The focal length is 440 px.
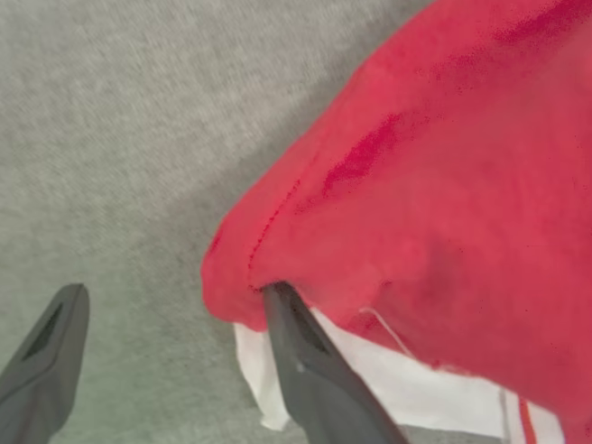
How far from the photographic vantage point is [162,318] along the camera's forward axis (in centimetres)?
15.1

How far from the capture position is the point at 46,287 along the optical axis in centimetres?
14.5

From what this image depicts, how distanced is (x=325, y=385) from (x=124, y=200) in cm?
10.8

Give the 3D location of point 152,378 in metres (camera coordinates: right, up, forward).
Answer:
(-0.049, -0.055, 0.148)

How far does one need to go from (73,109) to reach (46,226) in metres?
0.05

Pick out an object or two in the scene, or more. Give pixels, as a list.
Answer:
- garment (492, 208)

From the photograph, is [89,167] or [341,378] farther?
[89,167]

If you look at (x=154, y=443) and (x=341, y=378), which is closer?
(x=341, y=378)

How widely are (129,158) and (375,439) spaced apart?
0.417 ft

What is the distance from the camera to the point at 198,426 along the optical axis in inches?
5.89

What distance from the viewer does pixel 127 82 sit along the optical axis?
163 mm

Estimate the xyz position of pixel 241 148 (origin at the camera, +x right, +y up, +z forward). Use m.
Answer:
(-0.020, 0.027, 0.167)

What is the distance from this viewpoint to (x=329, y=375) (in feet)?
0.26

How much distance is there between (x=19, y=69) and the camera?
15.7 cm

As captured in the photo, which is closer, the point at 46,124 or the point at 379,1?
the point at 46,124

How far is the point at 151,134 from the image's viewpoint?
0.529 feet

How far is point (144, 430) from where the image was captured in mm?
146

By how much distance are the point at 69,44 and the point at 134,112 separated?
0.133 feet
